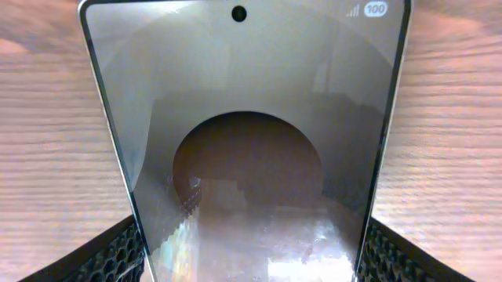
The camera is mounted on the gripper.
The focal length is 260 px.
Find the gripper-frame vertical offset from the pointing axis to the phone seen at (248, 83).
Up 2.1 inches
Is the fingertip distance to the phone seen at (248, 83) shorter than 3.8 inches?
Yep
